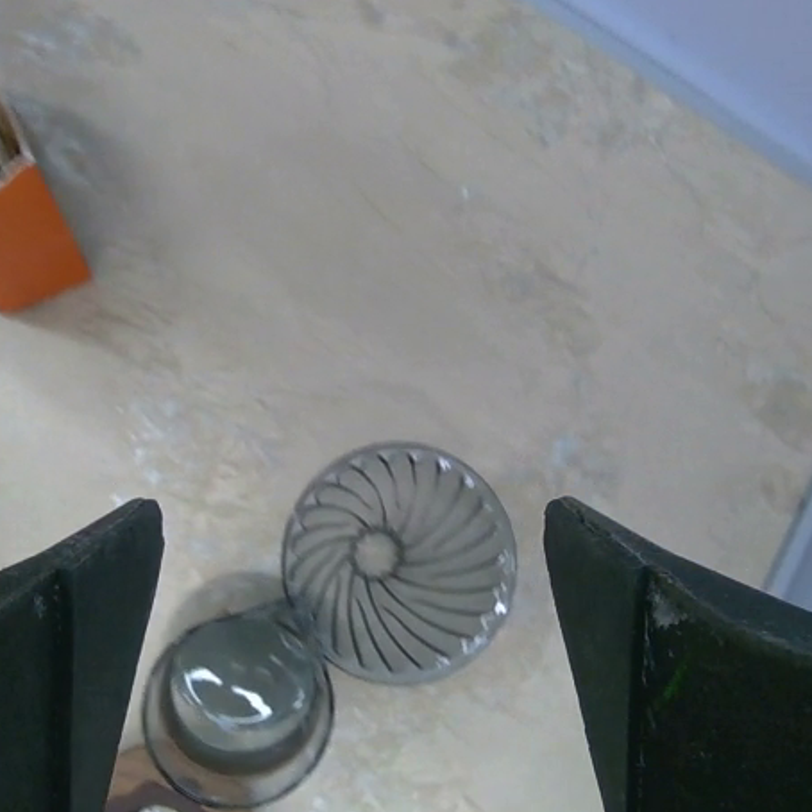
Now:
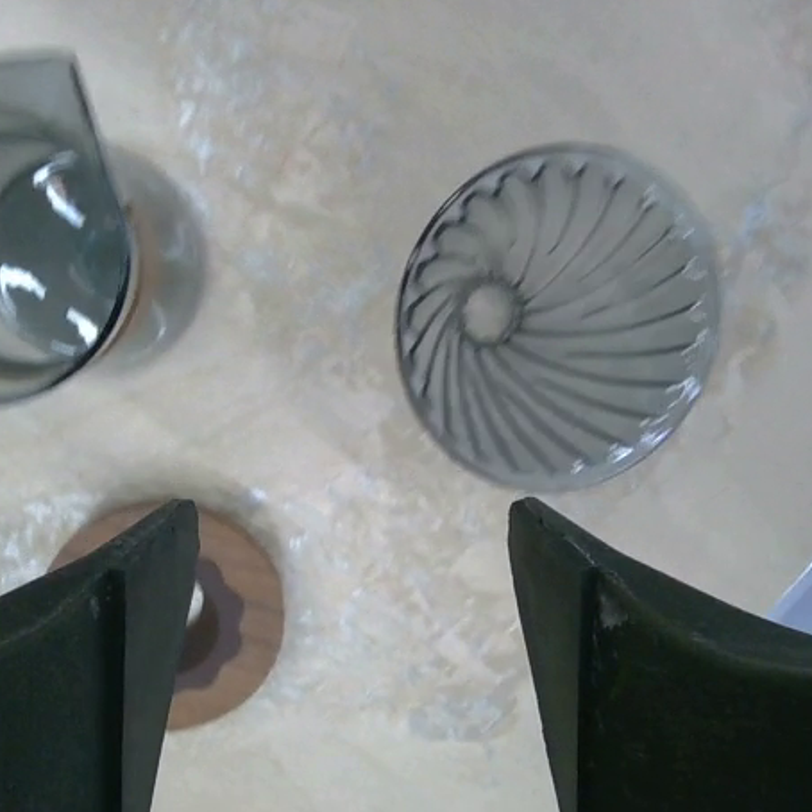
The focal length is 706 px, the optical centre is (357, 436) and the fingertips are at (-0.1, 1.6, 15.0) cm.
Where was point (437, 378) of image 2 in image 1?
[329, 608]
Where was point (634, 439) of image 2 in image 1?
[477, 632]
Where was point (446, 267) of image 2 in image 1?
[329, 517]
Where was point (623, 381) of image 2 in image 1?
[467, 590]
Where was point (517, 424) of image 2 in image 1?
[403, 635]
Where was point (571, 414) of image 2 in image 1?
[437, 621]
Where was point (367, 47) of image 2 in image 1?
[257, 390]
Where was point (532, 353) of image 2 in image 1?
[408, 579]
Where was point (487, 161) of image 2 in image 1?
[354, 445]
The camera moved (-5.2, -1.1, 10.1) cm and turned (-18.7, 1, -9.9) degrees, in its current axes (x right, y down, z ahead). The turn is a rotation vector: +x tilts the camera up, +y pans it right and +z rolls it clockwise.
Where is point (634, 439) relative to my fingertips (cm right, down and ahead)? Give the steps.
Match in image 1: (477, 632)
Lens distortion: small
With the camera's turn undone = (477, 632) rotated by (18.7, -1, 9.9) degrees = (445, 413)
Shift in x = 445 - 634 = -189 px
Pixels from centre = 445 - 357 = 88 px
Depth = (focal length · move right - pixels from centre · move ahead) / shift = (706 · (-5.2) - 88 · 10.1) / (-189) = (-3671.2 - 888.8) / (-189) = -4560 / (-189) = 24.1 cm
Right of the camera = (x - centre x) · depth / focal length = (634 - 357) · 24.1 / 706 = 9.5 cm
Down from the camera = (y - centre y) · depth / focal length = (439 - 436) · 24.1 / 706 = 0.1 cm
Offset = (right, down, depth) - fingertips = (9.5, 0.1, 24.1) - (-0.1, 1.6, 15.0) = (9.6, -1.5, 9.1) cm
Between the fingers? no
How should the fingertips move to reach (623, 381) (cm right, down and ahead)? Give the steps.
Match in image 1: (467, 590)
Lens distortion: small
With the camera's turn undone = (467, 590) rotated by (18.7, -1, 9.9) degrees = (445, 373)
Shift in x = 445 - 623 = -178 px
Pixels from centre = 445 - 357 = 88 px
Depth = (focal length · move right - pixels from centre · move ahead) / shift = (706 · (-5.2) - 88 · 10.1) / (-178) = (-3671.2 - 888.8) / (-178) = -4560 / (-178) = 25.6 cm
Right of the camera = (x - centre x) · depth / focal length = (623 - 357) · 25.6 / 706 = 9.6 cm
Down from the camera = (y - centre y) · depth / focal length = (381 - 436) · 25.6 / 706 = -2.0 cm
Offset = (right, down, depth) - fingertips = (9.6, -2.0, 25.6) - (-0.1, 1.6, 15.0) = (9.7, -3.6, 10.6) cm
Between the fingers? no
